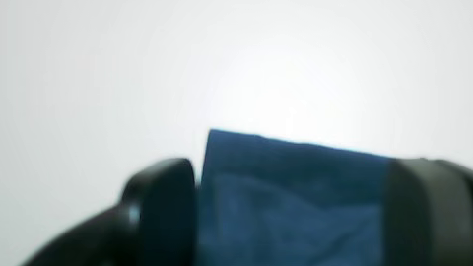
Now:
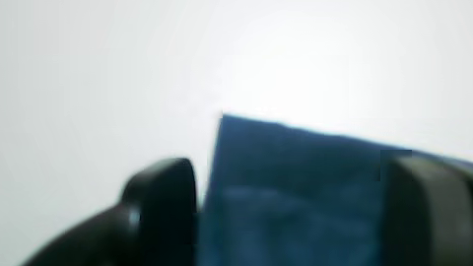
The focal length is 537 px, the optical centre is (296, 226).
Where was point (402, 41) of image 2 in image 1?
[360, 69]
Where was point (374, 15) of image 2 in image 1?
[336, 49]
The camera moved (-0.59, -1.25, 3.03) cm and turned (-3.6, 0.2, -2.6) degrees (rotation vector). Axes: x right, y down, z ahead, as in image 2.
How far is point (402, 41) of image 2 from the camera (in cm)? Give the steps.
Same point in image 1: (360, 69)
Lens distortion: small
With the camera's turn undone = (360, 69) rotated by (3.6, -0.2, 2.6) degrees = (367, 35)
Shift in x = 367 - 402 = -35 px
Pixels from centre = 367 - 296 = 71 px
Depth = (focal length * move right - pixels from centre * move ahead) / shift = (537 * (-0.59) - 71 * 3.03) / (-35) = (-316.83 - 215.13) / (-35) = -531.96 / (-35) = 15.2 cm
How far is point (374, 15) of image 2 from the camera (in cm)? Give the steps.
Same point in image 1: (336, 49)
Lens distortion: small
With the camera's turn undone = (336, 49) rotated by (3.6, -0.2, 2.6) degrees = (344, 13)
Shift in x = 344 - 374 = -30 px
Pixels from centre = 344 - 296 = 48 px
Depth = (focal length * move right - pixels from centre * move ahead) / shift = (537 * (-0.59) - 48 * 3.03) / (-30) = (-316.83 - 145.44) / (-30) = -462.27 / (-30) = 15.4 cm
